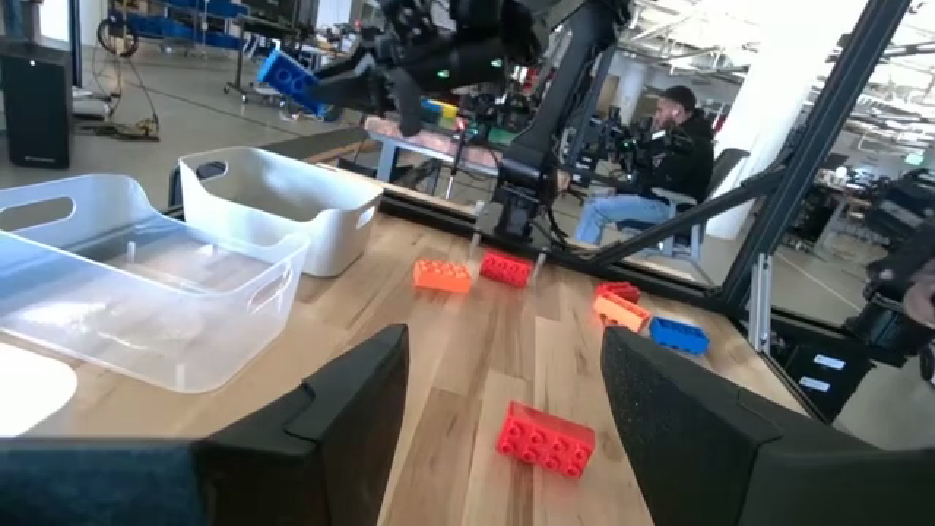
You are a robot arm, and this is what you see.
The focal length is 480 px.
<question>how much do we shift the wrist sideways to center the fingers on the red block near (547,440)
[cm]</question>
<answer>4.2 centimeters right</answer>
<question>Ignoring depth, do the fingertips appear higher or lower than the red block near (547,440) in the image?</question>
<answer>Higher</answer>
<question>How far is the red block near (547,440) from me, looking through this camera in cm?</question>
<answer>Around 32.3 centimeters</answer>
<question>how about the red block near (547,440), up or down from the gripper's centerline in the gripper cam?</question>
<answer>Down</answer>
